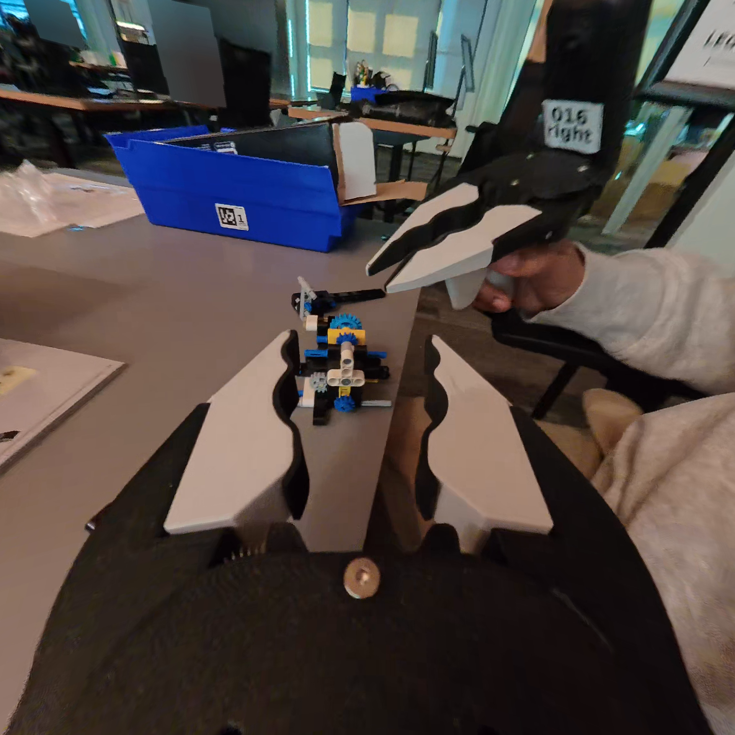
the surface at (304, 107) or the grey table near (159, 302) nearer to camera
grey table near (159, 302)

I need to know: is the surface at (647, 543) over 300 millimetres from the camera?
Nope.

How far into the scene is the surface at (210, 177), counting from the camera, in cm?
37.9

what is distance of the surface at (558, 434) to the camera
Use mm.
262

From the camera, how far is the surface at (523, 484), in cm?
7.0

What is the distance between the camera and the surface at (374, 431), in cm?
21.1

